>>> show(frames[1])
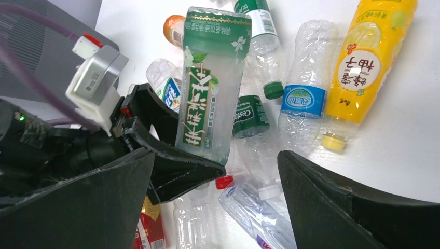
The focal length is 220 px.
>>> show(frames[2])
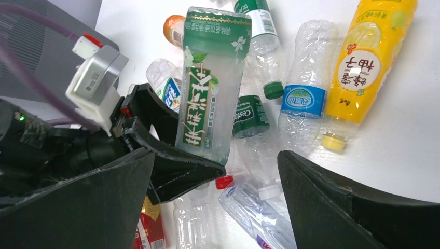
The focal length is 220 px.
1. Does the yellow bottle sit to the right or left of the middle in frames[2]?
Right
